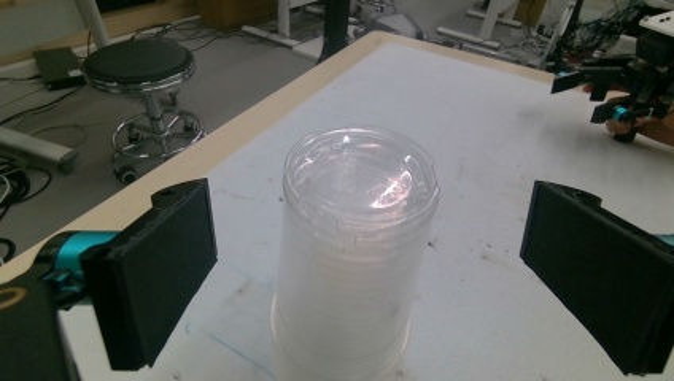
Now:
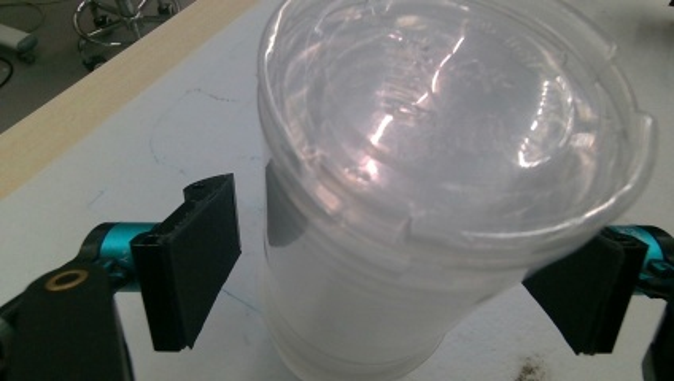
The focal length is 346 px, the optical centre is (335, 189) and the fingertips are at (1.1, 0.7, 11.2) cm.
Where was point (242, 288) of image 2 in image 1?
[251, 350]
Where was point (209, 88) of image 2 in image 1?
[231, 189]
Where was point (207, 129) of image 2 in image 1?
[229, 221]
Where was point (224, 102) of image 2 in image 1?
[244, 200]
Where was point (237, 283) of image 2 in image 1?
[246, 345]
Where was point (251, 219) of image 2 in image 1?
[262, 293]
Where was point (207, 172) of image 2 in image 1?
[227, 255]
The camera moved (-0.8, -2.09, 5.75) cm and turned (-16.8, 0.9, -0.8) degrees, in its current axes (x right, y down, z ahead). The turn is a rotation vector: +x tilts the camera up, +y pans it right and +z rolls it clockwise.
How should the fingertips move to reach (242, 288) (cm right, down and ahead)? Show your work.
Match in image 1: (251, 350)
Lens distortion: small
With the camera's turn undone = (251, 350) rotated by (16.8, -0.9, 0.8) degrees = (251, 238)
Parallax in y = 238 − 288 = -50 px
Pixels from centre = 238 − 189 = 49 px
Depth = (focal length × move down − pixels from centre × move ahead) ÷ parallax = (346 × (-2.09) − 49 × 5.75) ÷ (-50) = (-723.14 − 281.75) ÷ (-50) = -1004.89 ÷ (-50) = 20.1 cm
Right of the camera = (x − centre x) × depth ÷ focal length = (242 − 335) × 20.1 ÷ 346 = -5.4 cm
Down from the camera = (y − centre y) × depth ÷ focal length = (288 − 189) × 20.1 ÷ 346 = 5.8 cm
From the fingertips = (right, down, depth) − fingertips = (-5.4, 5.8, 20.1) − (1.1, 0.7, 11.2) = (-6.5, 5.1, 8.9) cm
Is that point where the fingertips would close? no
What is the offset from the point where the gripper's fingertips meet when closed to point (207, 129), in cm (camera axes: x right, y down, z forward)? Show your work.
Match in image 1: (229, 221)
Lens distortion: small
With the camera's turn undone = (229, 221) rotated by (16.8, -0.9, 0.8) degrees = (221, 117)
Parallax in x = 221 − 207 = 14 px
Pixels from centre = 221 − 335 = -114 px
Depth = (focal length × move right − pixels from centre × move ahead) ÷ parallax = (346 × (-0.8) − (-114) × 5.75) ÷ 14 = (-276.8 − (-655.5)) ÷ 14 = 378.7 ÷ 14 = 27.1 cm
Right of the camera = (x − centre x) × depth ÷ focal length = (207 − 335) × 27.1 ÷ 346 = -10.0 cm
Down from the camera = (y − centre y) × depth ÷ focal length = (129 − 189) × 27.1 ÷ 346 = -4.7 cm
From the fingertips = (right, down, depth) − fingertips = (-10.0, -4.7, 27.1) − (1.1, 0.7, 11.2) = (-11.1, -5.4, 15.9) cm
Is that point where the fingertips would close? no
